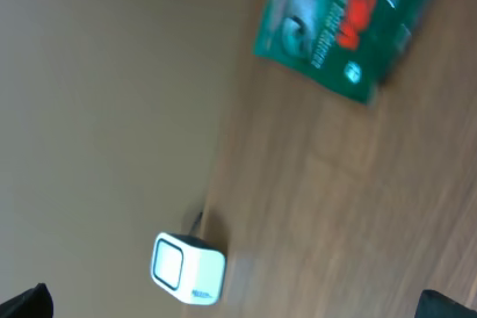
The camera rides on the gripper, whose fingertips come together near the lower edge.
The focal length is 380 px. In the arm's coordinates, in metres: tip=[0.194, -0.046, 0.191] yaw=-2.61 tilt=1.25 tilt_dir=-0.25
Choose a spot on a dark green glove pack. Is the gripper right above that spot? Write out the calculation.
Dark green glove pack: at (344, 8)
Where the gripper would land: right of the picture
Gap right in the picture ~ -0.149 m
Gap up in the picture ~ 0.280 m
Picture right, in the arm's axes = (cos(yaw), sin(yaw)) = (cos(-2.61), sin(-2.61)) = (-0.862, -0.507)
Picture up, in the arm's axes = (-sin(yaw), cos(yaw)) = (0.507, -0.862)
Move = gap right * picture right + gap up * picture up = -0.149 * (-0.862, -0.507) + 0.280 * (0.507, -0.862) = (0.270, -0.166) m
New position = tip + move = (0.194, -0.046) + (0.270, -0.166) = (0.464, -0.212) m
Distance to move = sqrt(0.270**2 + (-0.166)**2) = 0.317 m
Lined up (within 0.02 m)? 0.317 >= 0.02, so no
